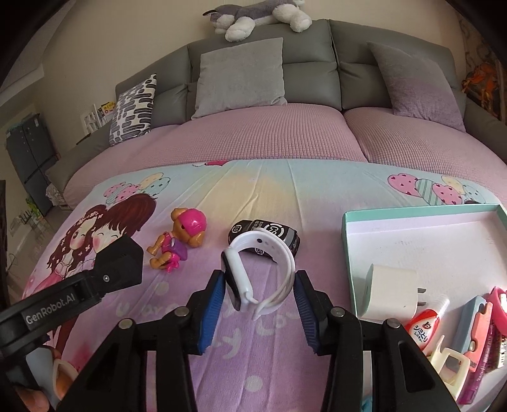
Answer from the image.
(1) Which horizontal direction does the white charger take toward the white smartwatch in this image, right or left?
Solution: left
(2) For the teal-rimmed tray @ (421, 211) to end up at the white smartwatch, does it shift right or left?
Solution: left
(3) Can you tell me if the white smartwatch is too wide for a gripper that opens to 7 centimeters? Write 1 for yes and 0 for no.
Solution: 0
